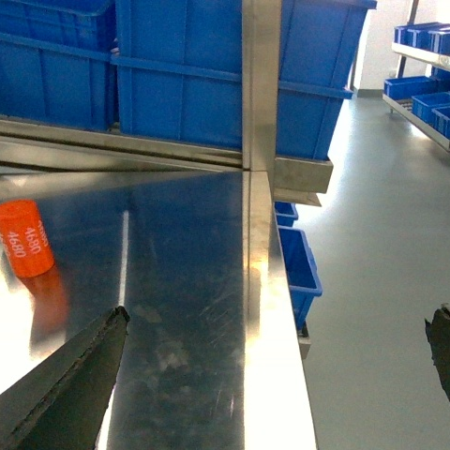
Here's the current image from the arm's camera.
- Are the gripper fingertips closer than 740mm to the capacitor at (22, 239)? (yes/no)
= Yes
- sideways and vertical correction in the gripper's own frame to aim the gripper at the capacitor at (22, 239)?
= 265mm left and 151mm down
